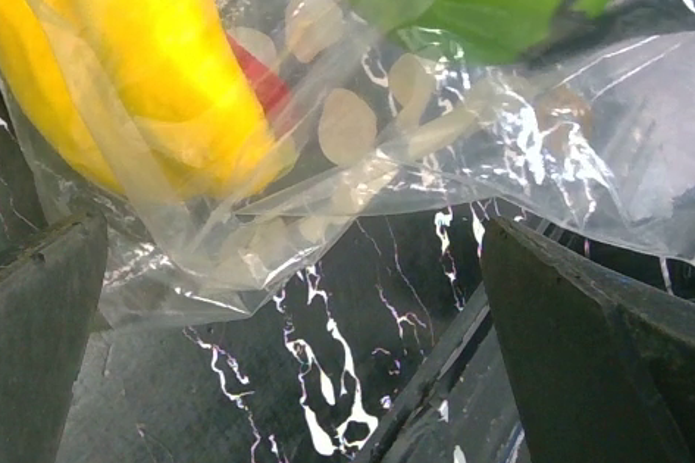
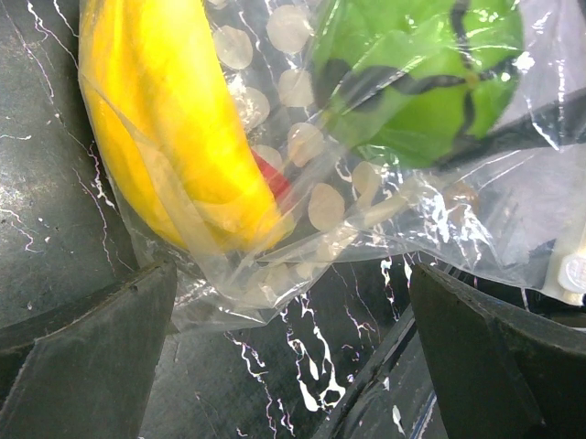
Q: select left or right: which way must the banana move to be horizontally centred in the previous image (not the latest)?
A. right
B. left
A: A. right
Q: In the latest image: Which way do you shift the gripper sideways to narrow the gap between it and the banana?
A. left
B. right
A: A. left
